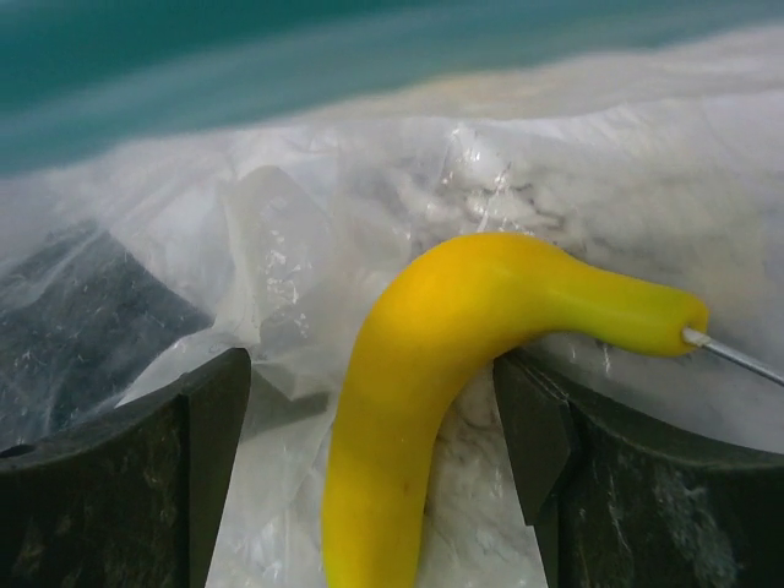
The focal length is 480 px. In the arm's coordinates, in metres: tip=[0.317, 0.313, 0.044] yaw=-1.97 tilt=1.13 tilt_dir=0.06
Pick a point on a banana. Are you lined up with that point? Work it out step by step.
Banana: pixel (417, 403)
Spot straight below the gripper: (372, 355)
Offset right in the image ≈ 0.016 m
Offset up in the image ≈ -0.014 m
Image right, in the arm's axes = (cos(yaw), sin(yaw)) = (cos(-1.97), sin(-1.97)) = (-0.389, -0.921)
Image up, in the arm's axes = (-sin(yaw), cos(yaw)) = (0.921, -0.389)
Move = offset right × image right + offset up × image up = 0.016 × (-0.389, -0.921) + (-0.014) × (0.921, -0.389) = (-0.019, -0.009) m
Goal = tip + move = (0.317, 0.313) + (-0.019, -0.009) = (0.298, 0.304) m
Distance to move = √((-0.019)² + (-0.009)²) = 0.021 m
Lined up (within 0.02 m)? 0.021 ≥ 0.02, so no
